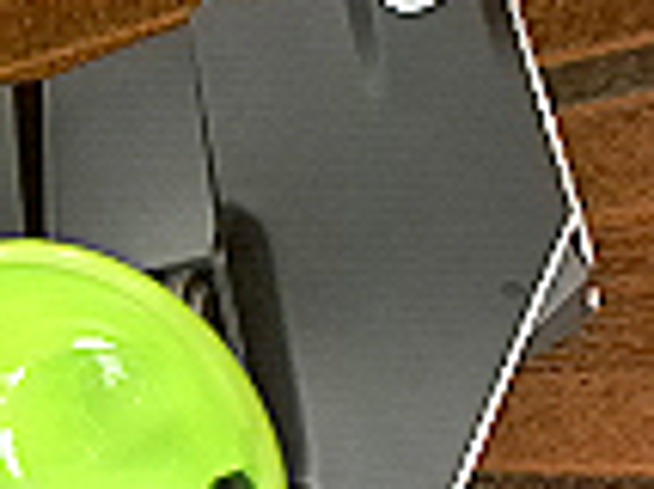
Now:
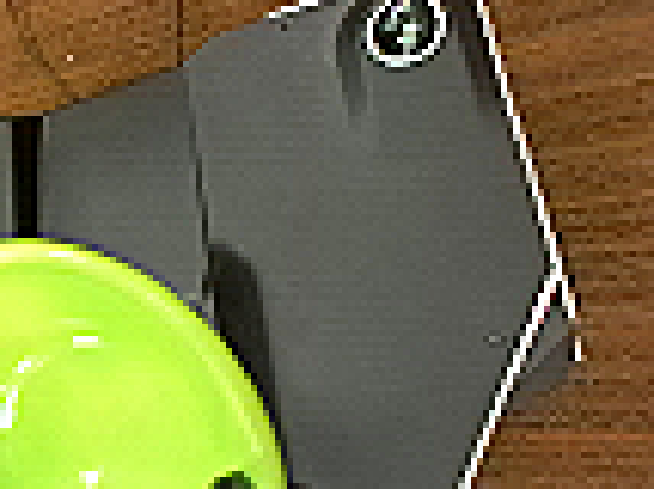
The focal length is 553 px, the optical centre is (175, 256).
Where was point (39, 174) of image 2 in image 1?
[43, 139]
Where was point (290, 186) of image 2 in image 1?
[299, 140]
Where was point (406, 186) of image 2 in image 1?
[418, 136]
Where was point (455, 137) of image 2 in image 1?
[469, 84]
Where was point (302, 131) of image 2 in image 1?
[311, 83]
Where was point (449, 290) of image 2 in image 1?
[463, 240]
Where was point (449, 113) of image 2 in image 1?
[462, 58]
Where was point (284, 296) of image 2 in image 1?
[295, 252]
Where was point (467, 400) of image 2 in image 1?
[482, 349]
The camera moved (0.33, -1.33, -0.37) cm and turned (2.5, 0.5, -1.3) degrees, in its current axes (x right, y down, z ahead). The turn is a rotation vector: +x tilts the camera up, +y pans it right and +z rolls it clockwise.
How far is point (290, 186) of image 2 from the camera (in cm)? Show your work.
In image 1: (299, 140)
Lens distortion: small
Corrected for the turn = (299, 140) rotated by (-2.5, -0.5, 1.3) degrees = (295, 168)
Disparity in y = 168 - 186 = -18 px
Pixels from centre = 168 - 256 = -88 px
Depth = (focal length * move down - pixels from centre * move ahead) / disparity = (553 * (-1.33) - (-88) * (-0.37)) / (-18) = (-735.49 - 32.56) / (-18) = -768.05 / (-18) = 42.7 cm
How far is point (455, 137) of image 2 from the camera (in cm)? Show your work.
In image 1: (469, 84)
Lens distortion: small
Corrected for the turn = (469, 84) rotated by (-2.5, -0.5, 1.3) degrees = (463, 117)
Disparity in y = 117 - 137 = -20 px
Pixels from centre = 117 - 256 = -139 px
Depth = (focal length * move down - pixels from centre * move ahead) / disparity = (553 * (-1.33) - (-139) * (-0.37)) / (-20) = (-735.49 - 51.43) / (-20) = -786.92 / (-20) = 39.3 cm
